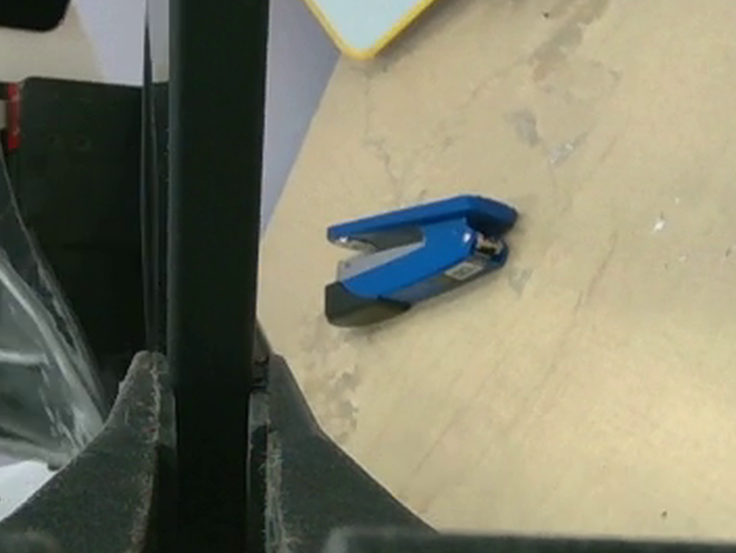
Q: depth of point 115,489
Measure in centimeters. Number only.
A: 8.6
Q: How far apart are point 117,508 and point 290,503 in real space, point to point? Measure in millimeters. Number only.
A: 16
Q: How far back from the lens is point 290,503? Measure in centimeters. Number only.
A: 8.5
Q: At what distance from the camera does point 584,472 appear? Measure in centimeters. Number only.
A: 40.7
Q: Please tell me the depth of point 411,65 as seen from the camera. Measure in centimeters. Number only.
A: 65.5
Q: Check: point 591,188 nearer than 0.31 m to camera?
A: No
